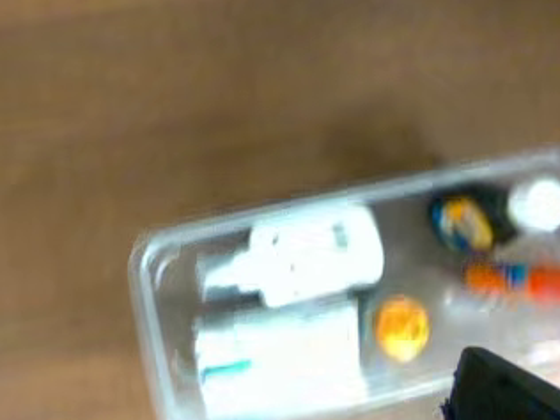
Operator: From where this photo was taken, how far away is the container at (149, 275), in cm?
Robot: 44.8 centimetres
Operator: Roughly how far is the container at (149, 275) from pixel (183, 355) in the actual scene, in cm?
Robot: 6.7 centimetres
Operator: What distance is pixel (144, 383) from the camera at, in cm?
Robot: 44.1 centimetres
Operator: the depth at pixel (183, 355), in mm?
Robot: 450 millimetres
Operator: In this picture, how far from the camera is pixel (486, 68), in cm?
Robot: 54.3 centimetres
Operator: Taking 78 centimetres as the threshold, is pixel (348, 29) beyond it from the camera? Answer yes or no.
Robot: no
